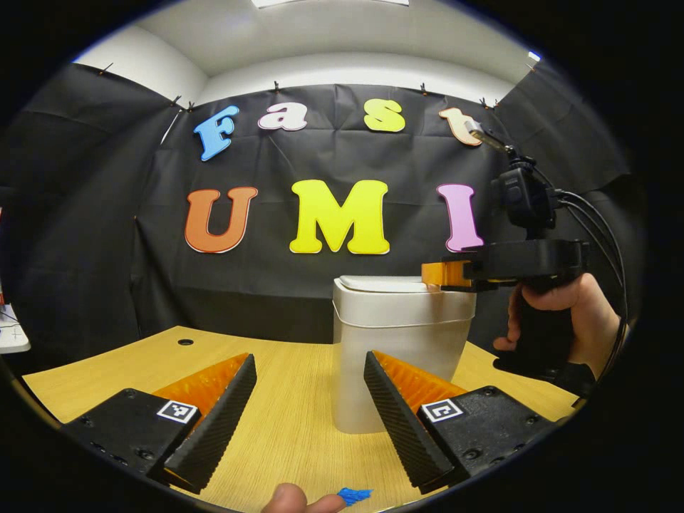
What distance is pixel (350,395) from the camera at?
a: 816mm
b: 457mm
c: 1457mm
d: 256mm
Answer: d
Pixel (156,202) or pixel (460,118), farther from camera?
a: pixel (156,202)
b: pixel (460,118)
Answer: b
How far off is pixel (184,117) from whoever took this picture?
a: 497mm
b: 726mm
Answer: b
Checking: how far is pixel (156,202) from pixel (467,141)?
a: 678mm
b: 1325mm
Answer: b
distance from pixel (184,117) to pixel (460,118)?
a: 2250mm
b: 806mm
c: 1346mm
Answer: c
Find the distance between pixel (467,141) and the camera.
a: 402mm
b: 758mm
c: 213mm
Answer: b
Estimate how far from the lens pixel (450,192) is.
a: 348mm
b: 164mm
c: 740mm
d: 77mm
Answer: c
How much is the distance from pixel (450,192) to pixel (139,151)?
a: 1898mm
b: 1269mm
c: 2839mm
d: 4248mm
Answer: b
